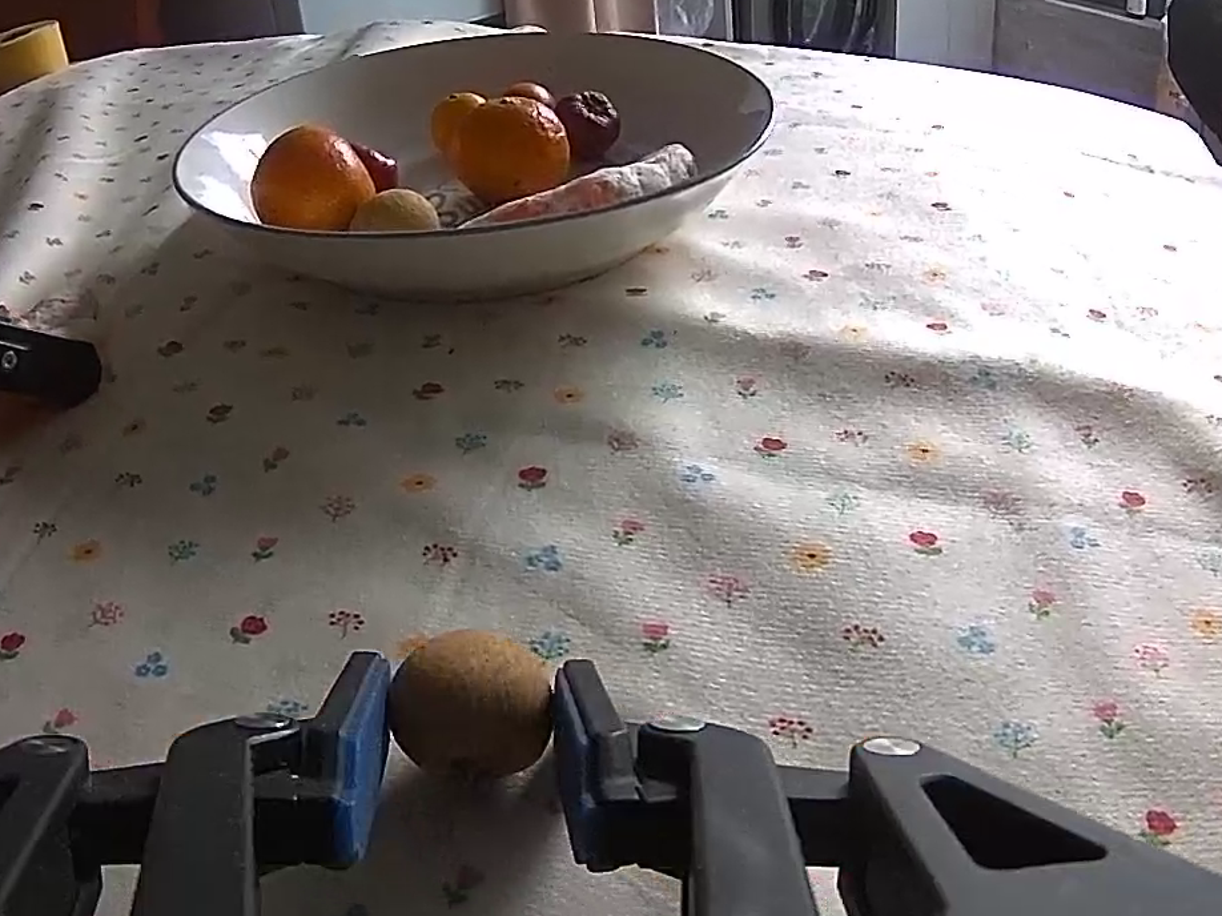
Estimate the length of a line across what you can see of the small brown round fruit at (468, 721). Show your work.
True span ≈ 2.0 cm
Edge pixels: (467, 773), (471, 630)
Apparent span = √((471 - 467)² + (773 - 630)²) = 143 px
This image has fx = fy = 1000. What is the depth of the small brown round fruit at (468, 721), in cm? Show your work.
Distance from the camera = focal length · true span / apparent span = 1000 · 2.0 / 143 = 14.0 cm
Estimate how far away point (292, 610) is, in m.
0.201
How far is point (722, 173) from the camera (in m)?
0.264
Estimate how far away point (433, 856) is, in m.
0.152
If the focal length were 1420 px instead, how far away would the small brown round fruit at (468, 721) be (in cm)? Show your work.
Distance from the camera = focal length · true span / apparent span = 1420 · 2.0 / 143 = 19.9 cm
